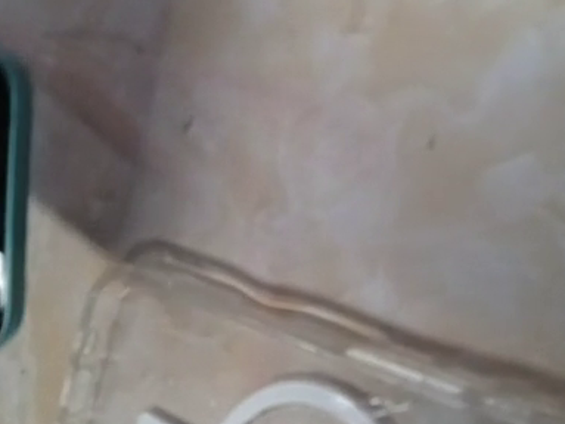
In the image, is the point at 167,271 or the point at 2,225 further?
the point at 167,271

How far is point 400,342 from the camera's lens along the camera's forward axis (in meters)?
0.15

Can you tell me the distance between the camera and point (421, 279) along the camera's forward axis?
14.8 cm

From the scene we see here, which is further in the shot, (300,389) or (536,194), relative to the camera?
(300,389)

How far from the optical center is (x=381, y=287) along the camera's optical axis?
0.15 meters

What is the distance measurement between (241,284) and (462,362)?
5.9cm

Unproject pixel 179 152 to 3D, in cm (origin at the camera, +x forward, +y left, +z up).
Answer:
(19.9, 2.8, 1.6)

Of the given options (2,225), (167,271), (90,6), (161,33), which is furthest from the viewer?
(90,6)

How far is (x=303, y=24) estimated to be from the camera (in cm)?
18.1

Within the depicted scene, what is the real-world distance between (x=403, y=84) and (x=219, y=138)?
53 millimetres

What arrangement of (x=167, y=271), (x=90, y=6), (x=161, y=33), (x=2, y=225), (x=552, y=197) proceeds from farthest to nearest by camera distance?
(x=90, y=6) → (x=161, y=33) → (x=167, y=271) → (x=2, y=225) → (x=552, y=197)

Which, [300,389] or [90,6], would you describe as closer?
[300,389]

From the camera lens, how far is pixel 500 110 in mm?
144

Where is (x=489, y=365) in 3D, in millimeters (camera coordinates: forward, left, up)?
(136, -38, -28)

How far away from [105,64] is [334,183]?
101 millimetres

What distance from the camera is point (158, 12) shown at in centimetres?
21.8

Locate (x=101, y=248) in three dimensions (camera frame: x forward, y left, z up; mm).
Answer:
(213, 52, -11)

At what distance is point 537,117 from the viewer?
5.47 inches

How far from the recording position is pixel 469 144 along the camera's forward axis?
147mm

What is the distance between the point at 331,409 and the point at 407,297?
0.095ft

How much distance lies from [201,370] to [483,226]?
7.8 cm

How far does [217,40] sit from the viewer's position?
199 millimetres

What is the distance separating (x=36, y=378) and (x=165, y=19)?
115 millimetres
